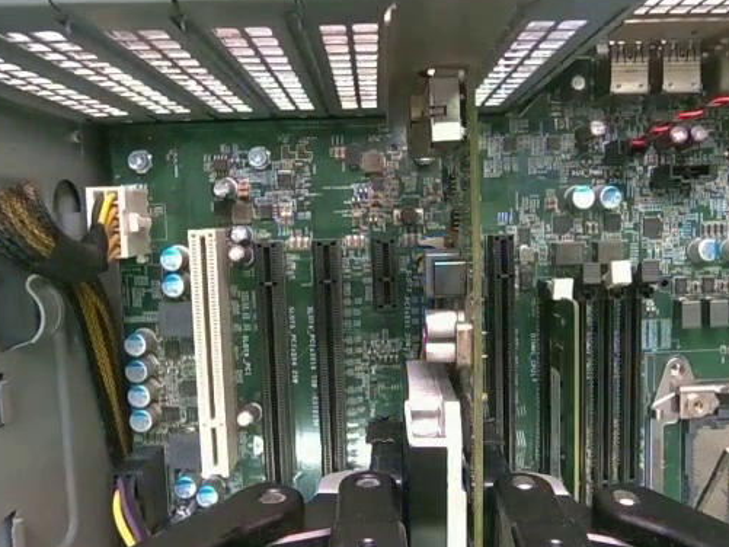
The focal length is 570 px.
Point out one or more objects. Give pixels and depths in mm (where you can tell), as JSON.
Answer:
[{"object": "gpu", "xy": [434, 441]}, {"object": "memory stick", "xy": [560, 377], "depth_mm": 196}]

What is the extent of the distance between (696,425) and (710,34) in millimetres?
138

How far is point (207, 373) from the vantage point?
0.657 ft

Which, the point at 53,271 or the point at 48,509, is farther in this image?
the point at 48,509

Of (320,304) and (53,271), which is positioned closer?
(53,271)

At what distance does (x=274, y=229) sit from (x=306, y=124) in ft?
0.13

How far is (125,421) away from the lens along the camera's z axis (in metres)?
0.21

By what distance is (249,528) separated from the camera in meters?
0.09

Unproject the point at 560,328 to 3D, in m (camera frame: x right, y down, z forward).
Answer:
(0.066, 0.018, 0.189)

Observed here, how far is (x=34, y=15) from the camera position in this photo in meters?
0.10

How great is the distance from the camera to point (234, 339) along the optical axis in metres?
0.21

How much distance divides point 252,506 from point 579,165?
16.2 centimetres

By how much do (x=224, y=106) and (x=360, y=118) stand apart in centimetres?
4.7

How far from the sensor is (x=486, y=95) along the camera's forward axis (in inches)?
6.83

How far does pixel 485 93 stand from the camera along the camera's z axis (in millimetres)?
171

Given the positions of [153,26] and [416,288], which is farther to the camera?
[416,288]

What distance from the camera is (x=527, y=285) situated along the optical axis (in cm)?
20.6

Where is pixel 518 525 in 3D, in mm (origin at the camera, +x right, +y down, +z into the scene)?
(24, 40, 89)
